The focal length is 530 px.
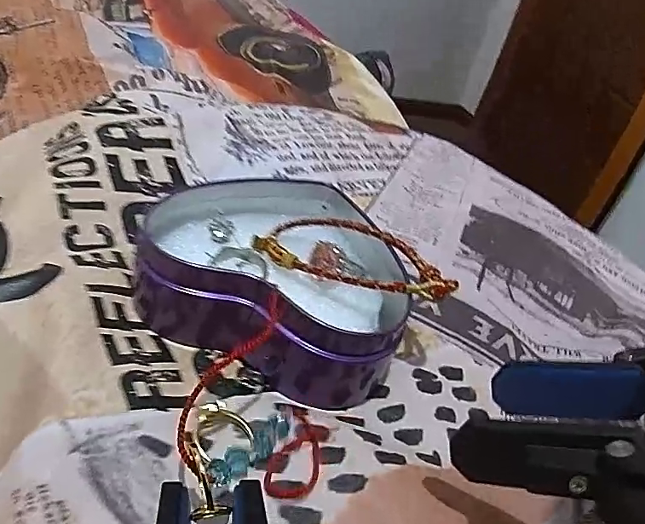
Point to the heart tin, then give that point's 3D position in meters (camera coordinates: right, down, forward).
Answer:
(319, 363), at (-0.001, 0.032, 0.162)

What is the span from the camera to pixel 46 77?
41.9 centimetres

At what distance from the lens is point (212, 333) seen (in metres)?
0.17

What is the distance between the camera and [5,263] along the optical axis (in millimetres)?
179

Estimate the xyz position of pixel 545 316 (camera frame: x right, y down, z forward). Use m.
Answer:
(0.118, 0.023, 0.258)

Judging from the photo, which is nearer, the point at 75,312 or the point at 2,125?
the point at 75,312

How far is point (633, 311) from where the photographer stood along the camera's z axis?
294 mm

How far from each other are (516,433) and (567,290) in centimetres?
18.6

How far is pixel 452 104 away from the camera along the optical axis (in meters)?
2.28

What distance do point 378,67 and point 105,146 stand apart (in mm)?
1498

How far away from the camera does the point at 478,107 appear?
218.9cm

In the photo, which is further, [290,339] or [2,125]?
[2,125]

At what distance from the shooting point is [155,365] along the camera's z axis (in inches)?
6.36

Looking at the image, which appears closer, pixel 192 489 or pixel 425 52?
pixel 192 489

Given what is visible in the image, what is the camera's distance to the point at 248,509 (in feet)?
0.33

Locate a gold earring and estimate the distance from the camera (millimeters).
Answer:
(210, 500), 126 millimeters

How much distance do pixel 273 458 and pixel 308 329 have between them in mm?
41

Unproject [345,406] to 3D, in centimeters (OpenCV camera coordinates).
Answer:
(0.9, 5.0, 17.8)

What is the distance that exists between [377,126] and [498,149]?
1.93 meters
